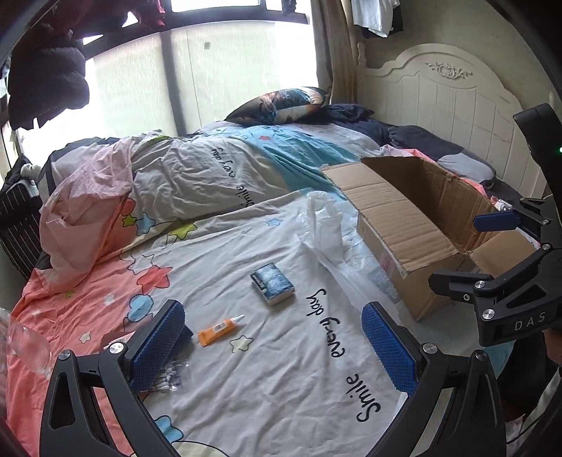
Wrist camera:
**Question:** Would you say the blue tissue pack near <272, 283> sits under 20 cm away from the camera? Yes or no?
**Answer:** No.

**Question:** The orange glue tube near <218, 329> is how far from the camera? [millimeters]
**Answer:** 284

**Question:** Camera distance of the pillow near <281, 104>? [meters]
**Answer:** 0.700

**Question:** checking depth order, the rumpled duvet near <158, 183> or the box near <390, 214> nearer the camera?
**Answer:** box

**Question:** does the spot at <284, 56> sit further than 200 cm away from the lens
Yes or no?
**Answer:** No.

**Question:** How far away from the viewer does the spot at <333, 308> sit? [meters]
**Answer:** 0.307

